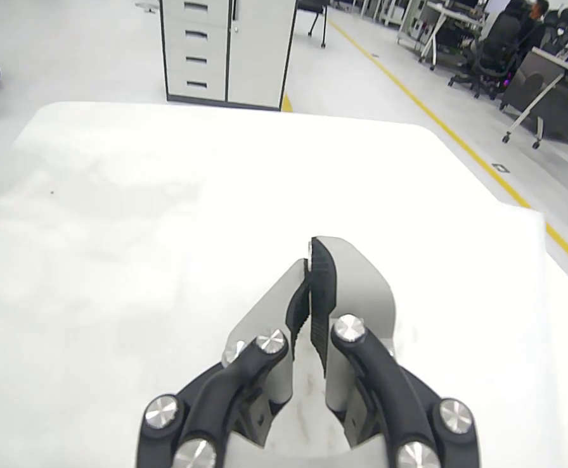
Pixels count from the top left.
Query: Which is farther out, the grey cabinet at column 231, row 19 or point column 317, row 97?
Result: Point column 317, row 97
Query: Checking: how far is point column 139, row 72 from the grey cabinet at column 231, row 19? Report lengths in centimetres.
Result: About 87.5 cm
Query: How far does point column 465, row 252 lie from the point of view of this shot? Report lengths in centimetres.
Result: About 30.6 cm
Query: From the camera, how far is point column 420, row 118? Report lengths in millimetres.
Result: About 2579 mm
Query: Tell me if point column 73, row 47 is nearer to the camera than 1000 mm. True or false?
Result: False
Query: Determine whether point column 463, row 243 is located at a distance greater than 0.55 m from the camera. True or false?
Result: False
